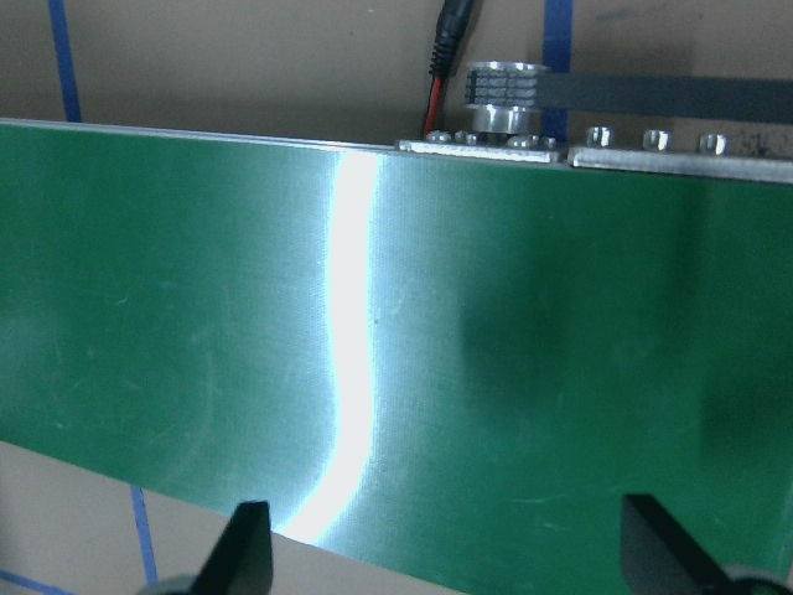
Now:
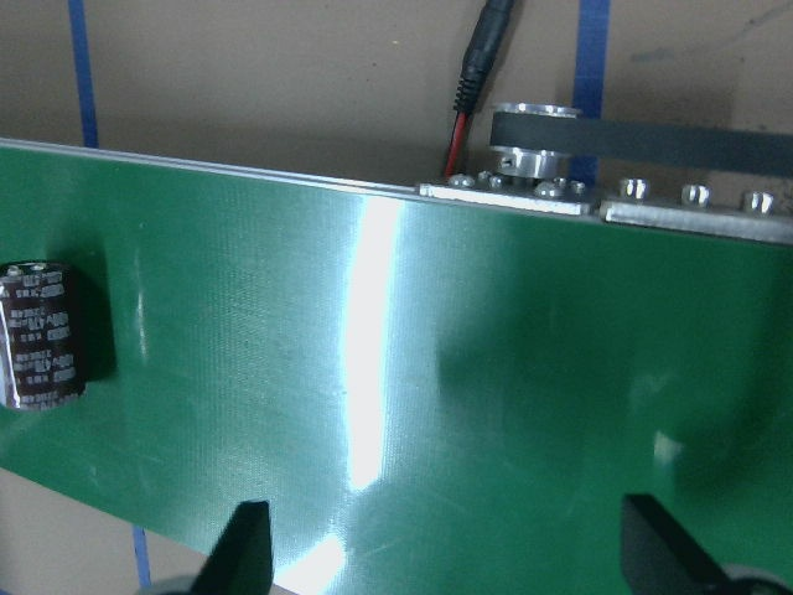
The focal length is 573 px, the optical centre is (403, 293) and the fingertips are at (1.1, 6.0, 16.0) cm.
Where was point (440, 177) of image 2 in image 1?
[419, 136]
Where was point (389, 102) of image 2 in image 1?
[367, 68]
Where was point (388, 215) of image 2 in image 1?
[366, 168]
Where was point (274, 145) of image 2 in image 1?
[257, 116]
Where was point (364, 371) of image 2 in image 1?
[351, 327]
